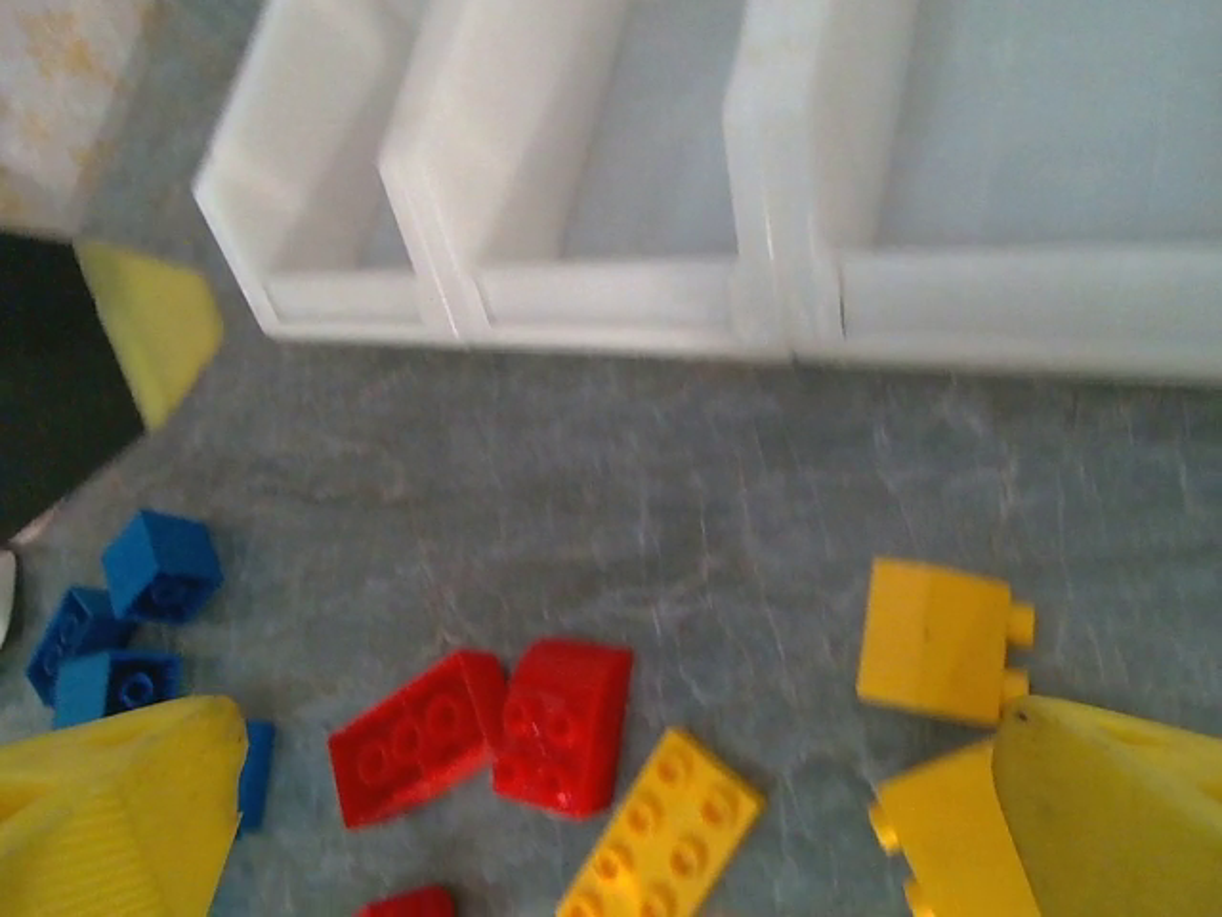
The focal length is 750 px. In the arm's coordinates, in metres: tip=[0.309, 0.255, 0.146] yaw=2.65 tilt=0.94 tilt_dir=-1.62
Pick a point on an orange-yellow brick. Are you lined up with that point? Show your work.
Orange-yellow brick: pixel (932, 826)
Where the gripper would land if lowered straight down: (862, 735)
Gap right in the picture: about 0.020 m
Gap up in the picture: about -0.018 m
Picture right, in the arm's axes = (cos(yaw), sin(yaw)) = (cos(2.65), sin(2.65)) = (-0.882, 0.472)
Picture up, in the arm's axes = (-sin(yaw), cos(yaw)) = (-0.472, -0.882)
Move = gap right * picture right + gap up * picture up = 0.020 * (-0.882, 0.472) + (-0.018) * (-0.472, -0.882) = (-0.009, 0.025) m
Target = tip + move = (0.309, 0.255) + (-0.009, 0.025) = (0.300, 0.280) m
Length of the move = sqrt((-0.009)^2 + 0.025^2) = 0.027 m
Lined up (within 0.02 m)? 0.027 >= 0.02, so no
